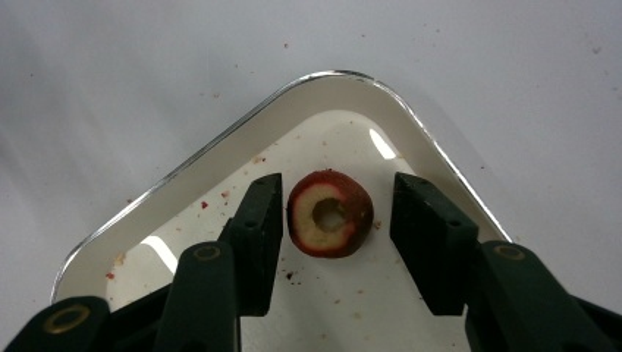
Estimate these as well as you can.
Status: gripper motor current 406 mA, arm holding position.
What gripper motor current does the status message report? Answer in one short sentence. The gripper motor current is 406 mA.
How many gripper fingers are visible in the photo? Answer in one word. Two
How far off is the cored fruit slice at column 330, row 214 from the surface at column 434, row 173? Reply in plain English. 1.4 inches or so.
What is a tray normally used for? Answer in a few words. Holding or carrying items
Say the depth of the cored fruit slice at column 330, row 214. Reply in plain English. It's 4.0 inches away.
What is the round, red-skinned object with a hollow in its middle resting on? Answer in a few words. A cream-coloured tray
